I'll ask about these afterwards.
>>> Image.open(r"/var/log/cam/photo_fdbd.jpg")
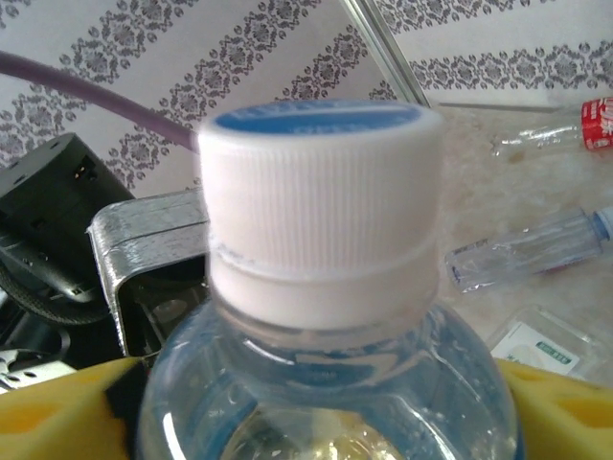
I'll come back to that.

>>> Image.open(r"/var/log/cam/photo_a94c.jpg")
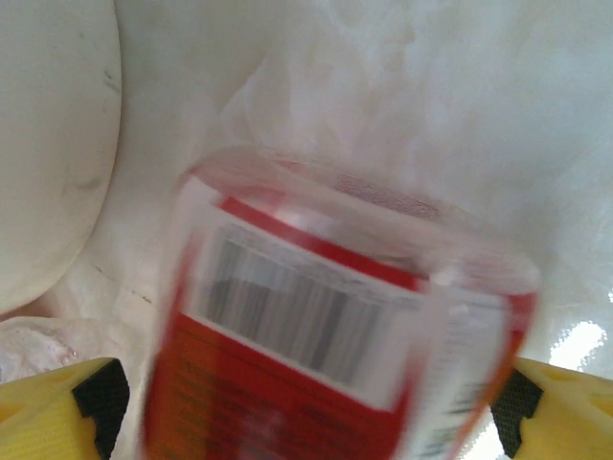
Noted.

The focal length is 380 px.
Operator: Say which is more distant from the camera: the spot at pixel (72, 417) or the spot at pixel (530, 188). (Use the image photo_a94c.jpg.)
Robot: the spot at pixel (530, 188)
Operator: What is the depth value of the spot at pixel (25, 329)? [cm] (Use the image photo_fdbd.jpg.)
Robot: approx. 20.2 centimeters
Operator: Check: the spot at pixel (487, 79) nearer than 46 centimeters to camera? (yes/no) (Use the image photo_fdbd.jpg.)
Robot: no
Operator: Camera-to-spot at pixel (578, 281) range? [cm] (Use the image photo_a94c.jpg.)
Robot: approx. 10.1 centimeters
